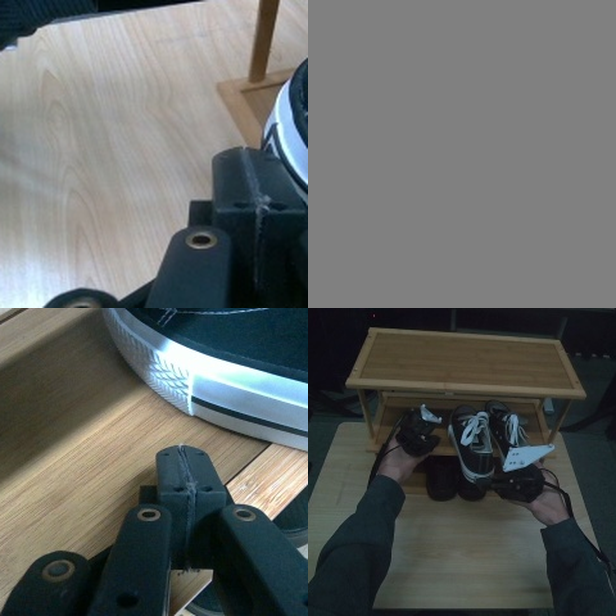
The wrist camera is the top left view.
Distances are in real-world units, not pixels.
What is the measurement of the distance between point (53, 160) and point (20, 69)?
0.502 feet

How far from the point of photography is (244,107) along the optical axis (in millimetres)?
407

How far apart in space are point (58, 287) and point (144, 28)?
35.4 centimetres

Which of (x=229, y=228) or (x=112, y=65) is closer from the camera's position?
(x=229, y=228)

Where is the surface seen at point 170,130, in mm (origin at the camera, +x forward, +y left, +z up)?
(406, -19, 25)

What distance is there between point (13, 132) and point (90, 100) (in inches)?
3.40

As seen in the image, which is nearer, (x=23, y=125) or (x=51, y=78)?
(x=23, y=125)

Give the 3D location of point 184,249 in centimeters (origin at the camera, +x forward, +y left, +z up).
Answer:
(7.3, -0.6, -1.8)

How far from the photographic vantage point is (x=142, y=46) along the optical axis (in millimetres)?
499

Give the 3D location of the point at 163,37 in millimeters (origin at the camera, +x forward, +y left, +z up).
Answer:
(508, -15, 153)

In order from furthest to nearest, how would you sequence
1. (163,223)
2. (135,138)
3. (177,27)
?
(177,27), (135,138), (163,223)

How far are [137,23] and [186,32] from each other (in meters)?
0.070

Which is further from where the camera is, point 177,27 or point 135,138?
point 177,27

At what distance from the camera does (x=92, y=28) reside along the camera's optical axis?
1.729 feet

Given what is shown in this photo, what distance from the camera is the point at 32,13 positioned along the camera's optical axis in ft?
0.784

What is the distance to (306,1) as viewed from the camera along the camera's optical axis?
548 mm

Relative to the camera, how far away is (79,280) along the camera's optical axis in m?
0.311

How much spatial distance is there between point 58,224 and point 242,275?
284 mm

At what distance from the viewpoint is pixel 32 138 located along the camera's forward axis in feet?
1.343

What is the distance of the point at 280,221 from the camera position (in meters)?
0.079

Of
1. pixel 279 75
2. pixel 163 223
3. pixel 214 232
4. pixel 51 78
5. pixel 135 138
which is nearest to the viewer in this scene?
pixel 214 232

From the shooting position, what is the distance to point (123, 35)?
515 mm

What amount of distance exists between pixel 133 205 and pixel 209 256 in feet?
0.932
